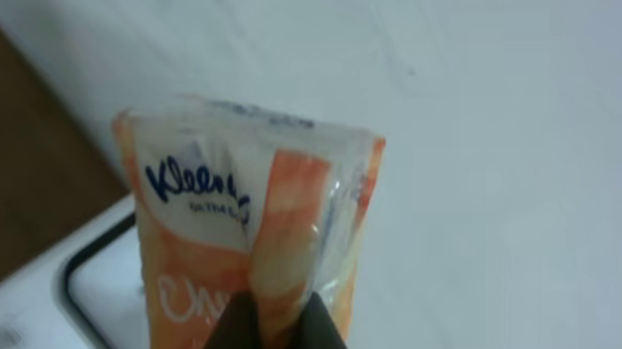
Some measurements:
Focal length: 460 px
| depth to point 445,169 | 237 millimeters |
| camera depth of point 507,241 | 241 millimeters |
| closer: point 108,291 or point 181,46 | point 108,291 |
